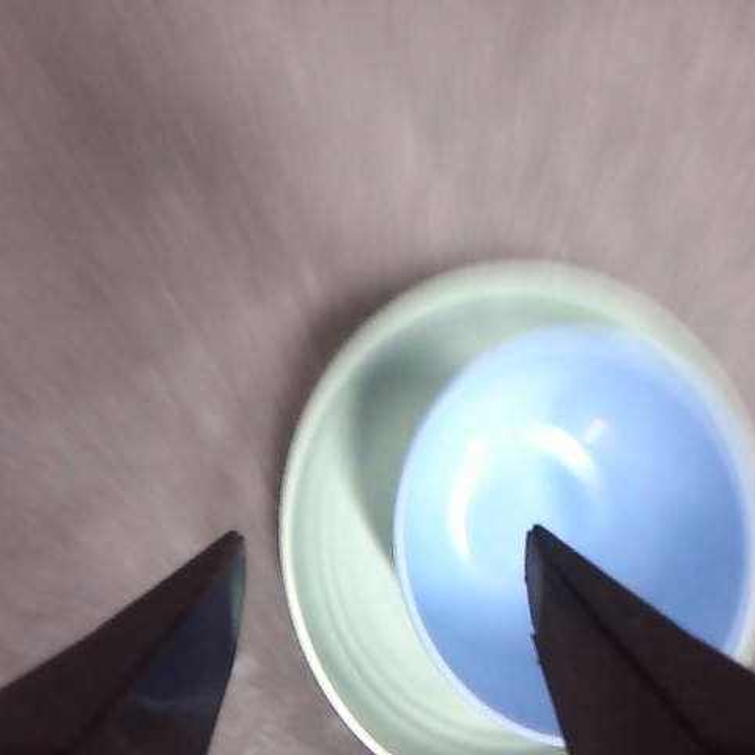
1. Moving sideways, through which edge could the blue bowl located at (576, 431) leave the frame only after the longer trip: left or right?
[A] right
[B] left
B
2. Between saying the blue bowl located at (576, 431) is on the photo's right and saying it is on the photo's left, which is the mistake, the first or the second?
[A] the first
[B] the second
B
